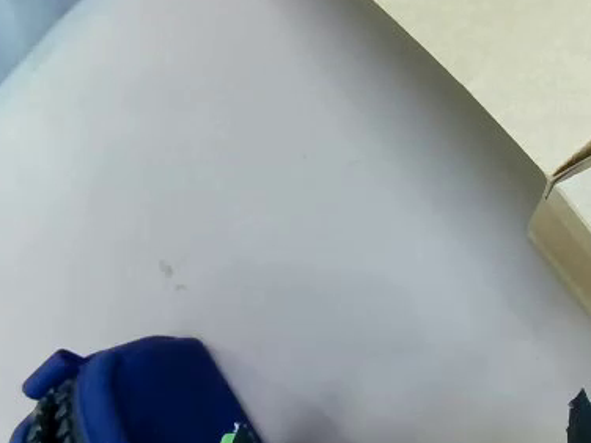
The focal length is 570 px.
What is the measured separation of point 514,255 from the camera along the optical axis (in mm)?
232

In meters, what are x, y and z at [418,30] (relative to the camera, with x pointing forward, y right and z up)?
(0.180, 0.040, 0.064)

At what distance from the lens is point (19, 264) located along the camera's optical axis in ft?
1.014

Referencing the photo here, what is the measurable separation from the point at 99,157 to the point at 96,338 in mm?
98

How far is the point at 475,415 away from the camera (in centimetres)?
22.4

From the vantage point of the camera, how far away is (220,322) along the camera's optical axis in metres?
0.265

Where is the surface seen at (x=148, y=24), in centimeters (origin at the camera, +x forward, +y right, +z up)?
(31.4, -8.8, 11.5)

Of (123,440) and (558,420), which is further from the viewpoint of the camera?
(558,420)

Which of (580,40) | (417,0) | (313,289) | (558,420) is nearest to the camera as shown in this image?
(580,40)

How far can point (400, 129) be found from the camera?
0.258 metres

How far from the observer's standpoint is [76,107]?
317 mm

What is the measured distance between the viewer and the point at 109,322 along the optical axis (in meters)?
0.284

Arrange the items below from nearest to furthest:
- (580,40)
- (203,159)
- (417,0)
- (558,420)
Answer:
(580,40) → (417,0) → (558,420) → (203,159)

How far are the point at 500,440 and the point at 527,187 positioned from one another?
0.112 metres

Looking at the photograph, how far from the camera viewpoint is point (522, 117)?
0.159 m

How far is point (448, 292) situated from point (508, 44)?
11.3 centimetres

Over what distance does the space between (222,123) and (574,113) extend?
7.07 inches

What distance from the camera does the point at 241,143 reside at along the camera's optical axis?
28.0 centimetres

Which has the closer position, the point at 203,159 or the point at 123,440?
the point at 123,440

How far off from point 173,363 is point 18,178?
172 millimetres

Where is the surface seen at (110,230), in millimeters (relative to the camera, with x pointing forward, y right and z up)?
(293, -99, -4)

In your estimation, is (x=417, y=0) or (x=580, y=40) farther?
(x=417, y=0)

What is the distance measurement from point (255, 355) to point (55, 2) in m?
1.548
